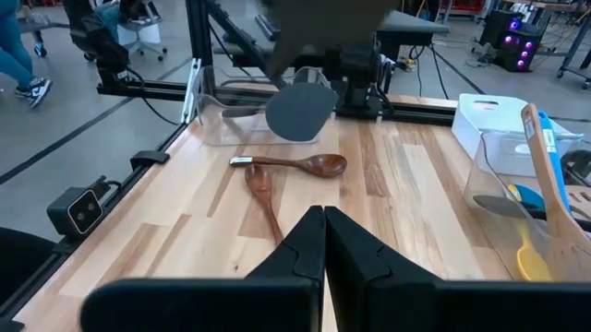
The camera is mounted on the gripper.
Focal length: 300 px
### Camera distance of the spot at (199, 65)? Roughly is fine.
27 inches

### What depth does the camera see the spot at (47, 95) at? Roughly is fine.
112 inches

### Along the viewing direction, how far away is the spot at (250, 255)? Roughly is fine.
15 inches

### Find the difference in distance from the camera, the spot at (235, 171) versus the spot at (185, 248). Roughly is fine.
5 inches

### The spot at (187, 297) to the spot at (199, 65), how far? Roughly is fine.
28 inches

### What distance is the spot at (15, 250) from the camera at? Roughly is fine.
14 inches

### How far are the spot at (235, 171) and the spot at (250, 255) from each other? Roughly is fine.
7 inches

